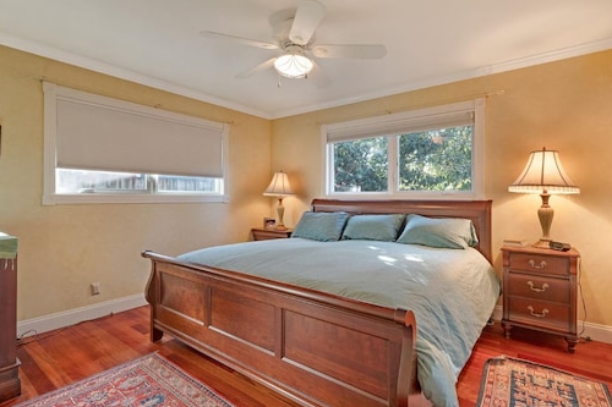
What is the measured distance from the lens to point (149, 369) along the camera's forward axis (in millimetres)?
2301

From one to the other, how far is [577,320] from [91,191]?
4.41 m

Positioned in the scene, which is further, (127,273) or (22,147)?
(127,273)

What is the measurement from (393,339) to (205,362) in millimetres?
1542

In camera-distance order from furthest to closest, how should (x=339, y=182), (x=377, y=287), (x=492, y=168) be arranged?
(x=339, y=182) > (x=492, y=168) > (x=377, y=287)

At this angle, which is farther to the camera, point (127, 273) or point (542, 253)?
point (127, 273)

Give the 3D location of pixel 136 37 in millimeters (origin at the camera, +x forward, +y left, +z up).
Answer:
(2688, 1372, 1350)

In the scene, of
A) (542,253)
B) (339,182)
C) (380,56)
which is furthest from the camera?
(339,182)

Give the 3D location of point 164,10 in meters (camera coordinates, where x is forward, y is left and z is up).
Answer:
(2.31, 0.98, 1.35)

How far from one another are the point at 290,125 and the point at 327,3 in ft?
8.87

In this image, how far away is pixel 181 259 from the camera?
256 cm

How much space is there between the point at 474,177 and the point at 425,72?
1.18m

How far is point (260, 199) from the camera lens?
4.93 metres

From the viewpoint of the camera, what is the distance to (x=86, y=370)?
2291 millimetres

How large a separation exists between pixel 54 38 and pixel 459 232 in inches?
151

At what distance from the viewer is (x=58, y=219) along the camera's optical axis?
9.85 ft

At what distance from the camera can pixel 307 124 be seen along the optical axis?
464 cm

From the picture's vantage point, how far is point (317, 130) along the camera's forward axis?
4537 mm

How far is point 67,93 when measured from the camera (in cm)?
301

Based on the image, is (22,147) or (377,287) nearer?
(377,287)

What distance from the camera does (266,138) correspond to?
5.00m

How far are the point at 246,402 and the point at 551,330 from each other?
237 cm

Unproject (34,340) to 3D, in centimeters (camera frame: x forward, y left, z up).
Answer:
(274, 221, -112)
